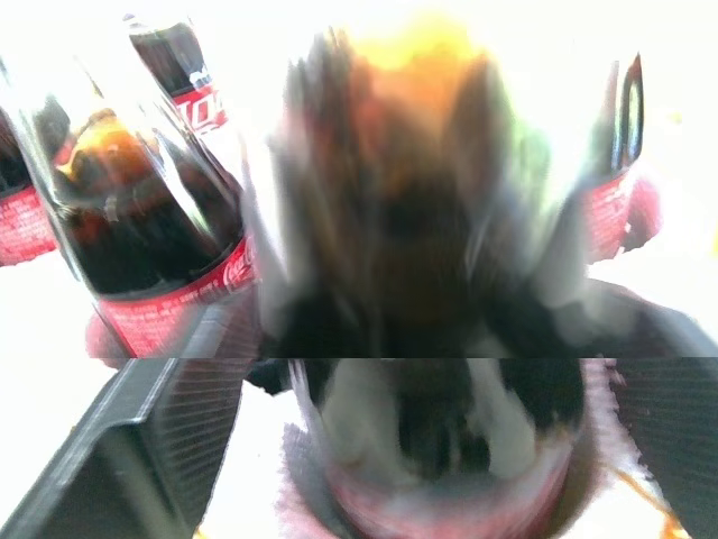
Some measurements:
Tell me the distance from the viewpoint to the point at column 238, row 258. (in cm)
9.6

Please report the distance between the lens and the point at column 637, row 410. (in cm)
7.8

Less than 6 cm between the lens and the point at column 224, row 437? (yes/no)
No.

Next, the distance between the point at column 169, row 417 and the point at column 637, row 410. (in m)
0.078

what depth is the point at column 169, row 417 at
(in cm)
6.1

